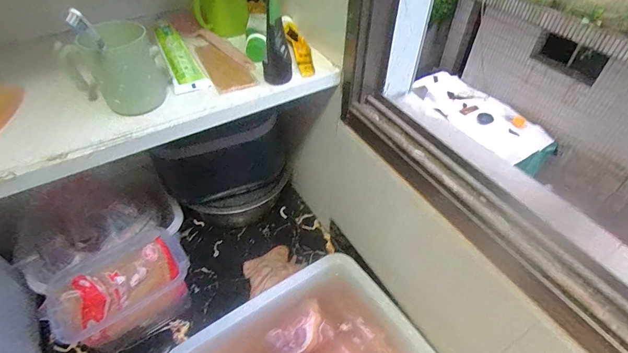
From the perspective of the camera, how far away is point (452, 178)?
0.509 m

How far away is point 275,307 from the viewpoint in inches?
25.01

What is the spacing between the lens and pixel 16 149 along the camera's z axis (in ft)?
1.377

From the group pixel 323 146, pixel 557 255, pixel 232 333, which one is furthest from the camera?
pixel 323 146

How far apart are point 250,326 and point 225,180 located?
290 mm

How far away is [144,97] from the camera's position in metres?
0.466

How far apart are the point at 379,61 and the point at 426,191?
0.218m

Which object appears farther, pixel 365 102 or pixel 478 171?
pixel 365 102

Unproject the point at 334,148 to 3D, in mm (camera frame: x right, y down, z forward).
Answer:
(50, -71, 893)

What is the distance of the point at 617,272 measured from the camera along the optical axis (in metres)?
0.424

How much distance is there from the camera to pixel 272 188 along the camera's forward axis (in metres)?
0.820

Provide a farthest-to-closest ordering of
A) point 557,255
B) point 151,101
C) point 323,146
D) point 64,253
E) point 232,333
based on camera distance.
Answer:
1. point 323,146
2. point 64,253
3. point 232,333
4. point 151,101
5. point 557,255

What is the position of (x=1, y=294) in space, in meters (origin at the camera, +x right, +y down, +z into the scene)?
(-0.515, 0.194, 0.590)

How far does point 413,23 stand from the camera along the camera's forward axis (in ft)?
1.797

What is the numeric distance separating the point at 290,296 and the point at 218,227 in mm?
297

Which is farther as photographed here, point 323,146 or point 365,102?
point 323,146

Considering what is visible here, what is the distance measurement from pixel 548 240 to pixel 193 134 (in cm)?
48.4

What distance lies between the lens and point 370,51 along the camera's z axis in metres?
0.546

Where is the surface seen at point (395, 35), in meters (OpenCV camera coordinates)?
(0.123, -0.214, 0.541)

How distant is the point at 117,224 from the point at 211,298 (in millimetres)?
248

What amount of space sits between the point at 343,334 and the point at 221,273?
0.355 meters

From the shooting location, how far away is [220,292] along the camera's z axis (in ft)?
2.571

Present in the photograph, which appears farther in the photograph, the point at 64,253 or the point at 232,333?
the point at 64,253
